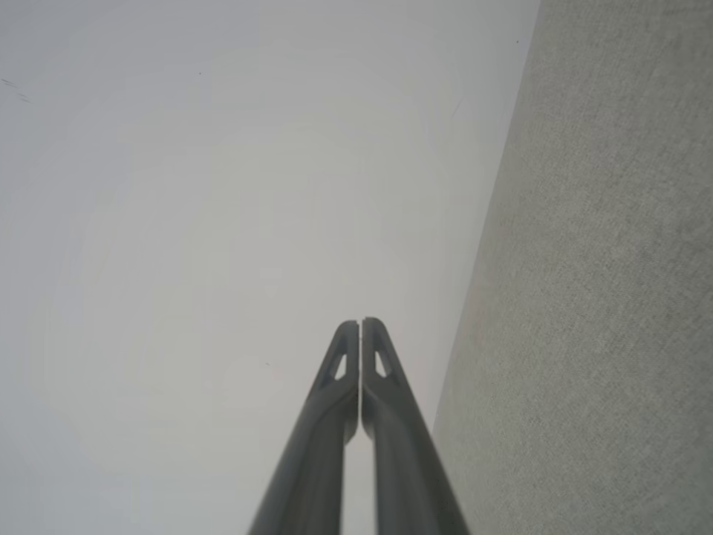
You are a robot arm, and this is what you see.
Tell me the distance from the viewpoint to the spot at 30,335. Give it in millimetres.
580mm

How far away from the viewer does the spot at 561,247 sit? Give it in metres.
0.236m

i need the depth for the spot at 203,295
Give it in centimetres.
57.9cm

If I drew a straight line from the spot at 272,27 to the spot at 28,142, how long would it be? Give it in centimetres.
35.1cm

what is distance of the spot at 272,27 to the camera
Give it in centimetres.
43.3cm

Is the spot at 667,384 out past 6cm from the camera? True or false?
true

